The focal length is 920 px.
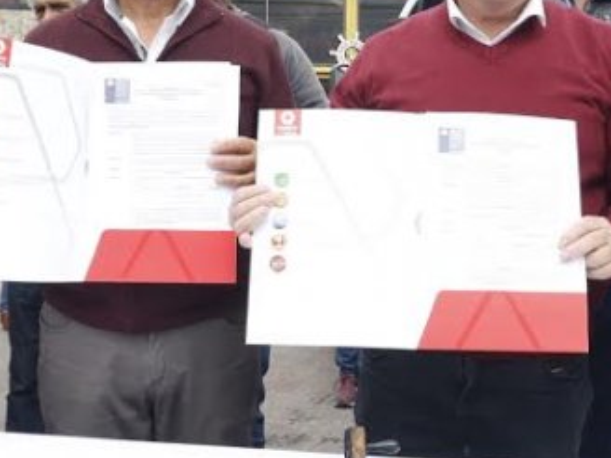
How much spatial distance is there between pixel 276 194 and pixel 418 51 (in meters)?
0.59

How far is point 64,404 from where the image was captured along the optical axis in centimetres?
242

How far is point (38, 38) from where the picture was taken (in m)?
2.44

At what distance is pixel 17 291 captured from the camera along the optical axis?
341cm

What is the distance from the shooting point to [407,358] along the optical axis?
221cm

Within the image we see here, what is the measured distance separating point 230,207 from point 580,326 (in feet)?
2.57

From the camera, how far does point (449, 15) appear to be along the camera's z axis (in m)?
2.19

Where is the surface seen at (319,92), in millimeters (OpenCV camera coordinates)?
(45, -430, 2863)

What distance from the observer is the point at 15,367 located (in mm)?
3671

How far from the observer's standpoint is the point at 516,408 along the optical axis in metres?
2.15

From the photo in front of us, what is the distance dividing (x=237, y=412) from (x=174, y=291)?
38 cm

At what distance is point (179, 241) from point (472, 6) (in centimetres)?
88

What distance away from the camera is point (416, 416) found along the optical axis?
2.23 metres

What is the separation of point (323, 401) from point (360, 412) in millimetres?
2853

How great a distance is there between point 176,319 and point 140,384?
182mm

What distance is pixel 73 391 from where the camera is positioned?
94.0 inches

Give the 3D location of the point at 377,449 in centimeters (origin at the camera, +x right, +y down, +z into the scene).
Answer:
(13, 40, 174)

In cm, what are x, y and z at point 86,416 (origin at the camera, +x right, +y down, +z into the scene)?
(-54, 46, 238)
